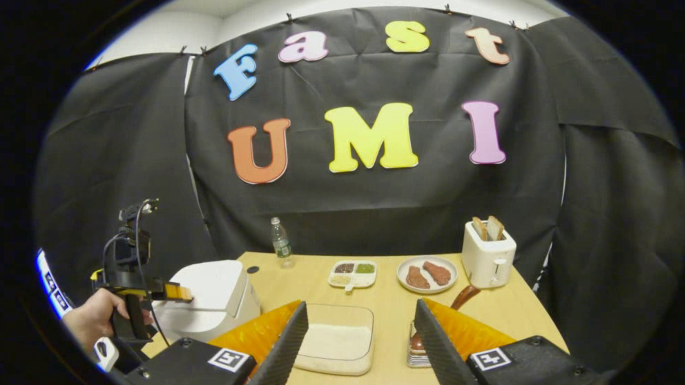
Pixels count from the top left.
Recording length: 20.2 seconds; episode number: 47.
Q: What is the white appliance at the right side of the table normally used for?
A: Toasting bread
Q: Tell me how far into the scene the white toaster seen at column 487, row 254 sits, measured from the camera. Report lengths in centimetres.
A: about 48.0 centimetres
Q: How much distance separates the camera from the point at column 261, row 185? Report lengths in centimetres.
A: about 97.9 centimetres
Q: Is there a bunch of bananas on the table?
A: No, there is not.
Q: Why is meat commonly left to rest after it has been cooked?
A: Resting helps the meat to retain its juices when it is cut.
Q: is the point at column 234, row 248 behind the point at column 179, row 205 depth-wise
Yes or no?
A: yes
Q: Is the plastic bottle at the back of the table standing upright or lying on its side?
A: The bottle is standing upright.
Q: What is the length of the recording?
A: 20.2 seconds
